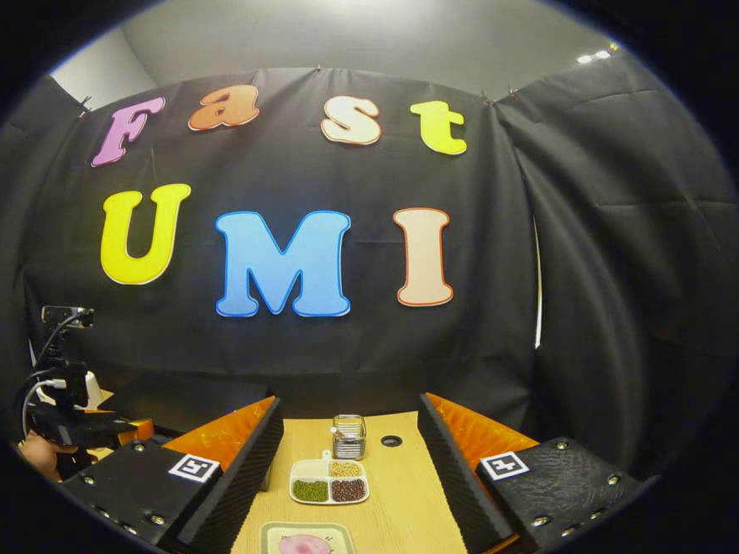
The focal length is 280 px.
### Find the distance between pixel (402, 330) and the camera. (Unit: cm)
roughly 71.1 cm

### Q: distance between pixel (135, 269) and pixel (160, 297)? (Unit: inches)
roughly 4.7 in

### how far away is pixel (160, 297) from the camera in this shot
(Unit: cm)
roughly 54.1 cm

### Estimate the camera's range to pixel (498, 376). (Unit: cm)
roughly 74.6 cm

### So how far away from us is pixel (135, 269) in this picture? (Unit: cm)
roughly 51.3 cm

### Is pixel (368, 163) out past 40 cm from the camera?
yes

